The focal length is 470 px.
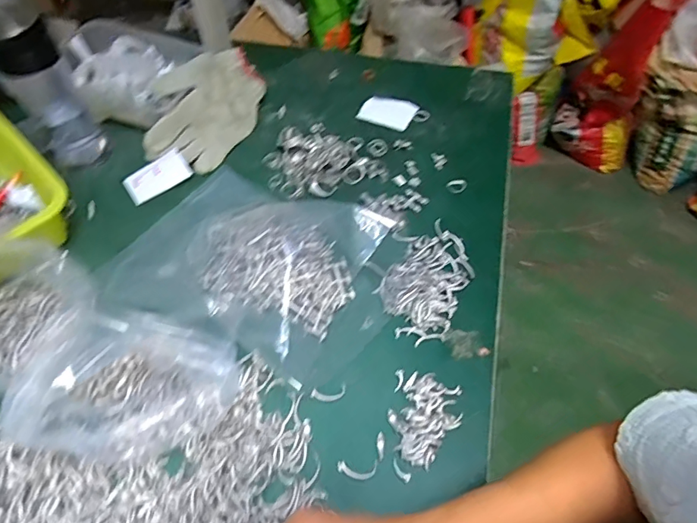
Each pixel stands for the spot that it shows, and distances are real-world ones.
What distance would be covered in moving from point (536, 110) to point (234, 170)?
4.248ft

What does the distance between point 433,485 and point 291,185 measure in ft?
1.214

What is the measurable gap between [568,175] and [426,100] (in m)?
1.231

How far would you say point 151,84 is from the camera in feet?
2.062

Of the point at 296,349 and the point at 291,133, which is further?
the point at 291,133

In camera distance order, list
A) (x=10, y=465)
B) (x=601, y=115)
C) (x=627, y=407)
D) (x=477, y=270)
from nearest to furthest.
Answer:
(x=10, y=465) → (x=477, y=270) → (x=627, y=407) → (x=601, y=115)

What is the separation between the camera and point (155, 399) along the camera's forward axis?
1.405 ft

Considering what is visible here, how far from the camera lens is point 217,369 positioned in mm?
393

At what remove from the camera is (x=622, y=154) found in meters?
1.611

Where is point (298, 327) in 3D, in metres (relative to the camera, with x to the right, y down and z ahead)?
(-0.049, 0.065, 0.465)

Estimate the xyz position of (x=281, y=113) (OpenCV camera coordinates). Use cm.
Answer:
(-9.5, -21.0, 67.0)

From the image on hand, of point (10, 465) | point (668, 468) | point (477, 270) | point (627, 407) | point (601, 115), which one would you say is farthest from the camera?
point (601, 115)

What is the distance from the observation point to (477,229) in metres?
0.544

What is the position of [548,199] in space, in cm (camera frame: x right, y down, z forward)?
(66.6, -20.5, 156.8)

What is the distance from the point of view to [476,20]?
1451 millimetres

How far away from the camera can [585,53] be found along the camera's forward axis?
5.014ft

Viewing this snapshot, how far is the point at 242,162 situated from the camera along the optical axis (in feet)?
1.995

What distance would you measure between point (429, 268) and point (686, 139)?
1468 mm

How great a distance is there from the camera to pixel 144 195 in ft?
1.902

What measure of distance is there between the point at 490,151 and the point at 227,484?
19.35 inches

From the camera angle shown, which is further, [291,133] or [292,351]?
[291,133]

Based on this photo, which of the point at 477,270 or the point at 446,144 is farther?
the point at 446,144

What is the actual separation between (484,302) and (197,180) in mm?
377
